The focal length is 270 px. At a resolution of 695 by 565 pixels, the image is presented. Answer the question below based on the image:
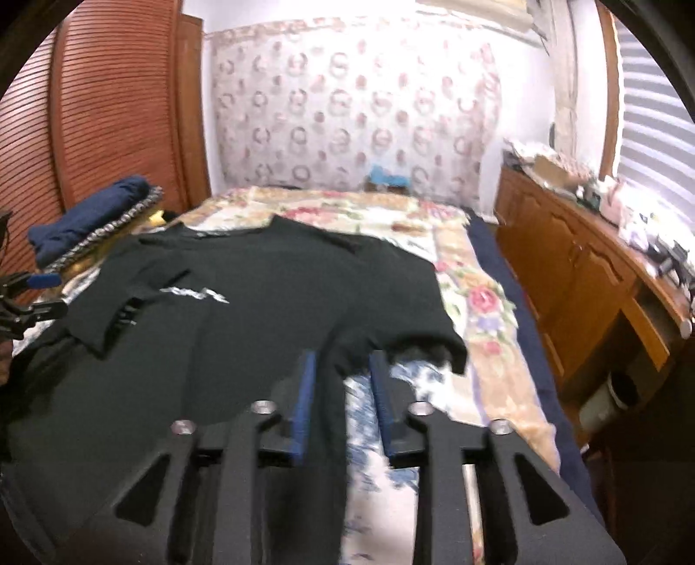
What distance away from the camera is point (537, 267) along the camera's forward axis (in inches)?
47.69

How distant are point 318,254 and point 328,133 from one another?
6.228 ft

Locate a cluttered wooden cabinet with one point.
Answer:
(578, 278)

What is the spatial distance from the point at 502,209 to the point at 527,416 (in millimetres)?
1801

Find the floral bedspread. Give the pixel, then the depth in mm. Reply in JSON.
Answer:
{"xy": [478, 304], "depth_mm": 687}

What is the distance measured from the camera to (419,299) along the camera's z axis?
240 mm

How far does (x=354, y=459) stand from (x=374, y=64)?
2161mm

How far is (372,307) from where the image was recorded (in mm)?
224

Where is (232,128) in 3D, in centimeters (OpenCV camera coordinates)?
(-92.1, -136.8, 186.2)

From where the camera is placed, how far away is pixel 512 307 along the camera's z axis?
2.236 feet

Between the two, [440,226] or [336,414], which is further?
[440,226]

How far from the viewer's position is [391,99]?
157.3 cm

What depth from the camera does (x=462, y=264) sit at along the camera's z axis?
0.853 meters

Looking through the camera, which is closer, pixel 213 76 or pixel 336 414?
pixel 336 414

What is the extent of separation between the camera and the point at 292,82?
1.578 metres

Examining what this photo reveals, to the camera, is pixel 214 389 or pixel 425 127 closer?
pixel 214 389

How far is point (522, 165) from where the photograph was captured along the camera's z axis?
1.348 m

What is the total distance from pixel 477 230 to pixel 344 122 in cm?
131.6

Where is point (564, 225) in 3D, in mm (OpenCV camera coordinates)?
(1098, -314, 945)
